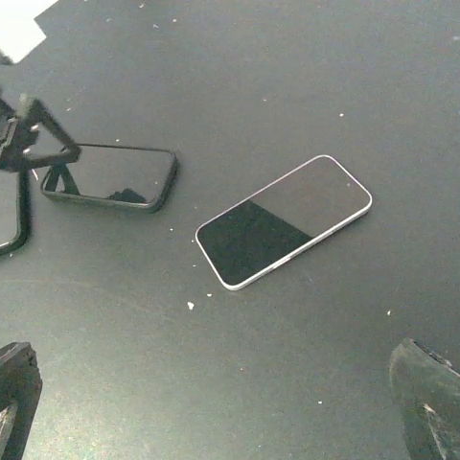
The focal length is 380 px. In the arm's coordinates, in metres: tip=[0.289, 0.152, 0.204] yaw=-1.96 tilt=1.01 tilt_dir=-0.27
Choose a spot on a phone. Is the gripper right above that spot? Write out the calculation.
Phone: pixel (312, 201)
Going straight down, the gripper lands at: (268, 423)
Gap right in the image: about 0.054 m
Gap up in the image: about 0.174 m
Image right, in the arm's axes = (cos(yaw), sin(yaw)) = (cos(-1.96), sin(-1.96)) = (-0.379, -0.925)
Image up, in the arm's axes = (-sin(yaw), cos(yaw)) = (0.925, -0.379)
Move = gap right * image right + gap up * image up = 0.054 * (-0.379, -0.925) + 0.174 * (0.925, -0.379) = (0.140, -0.116) m
Target = tip + move = (0.289, 0.152) + (0.140, -0.116) = (0.429, 0.036) m
Distance to move = sqrt(0.140^2 + (-0.116)^2) = 0.182 m
Lined up (within 0.02 m)? 0.182 >= 0.02, so no
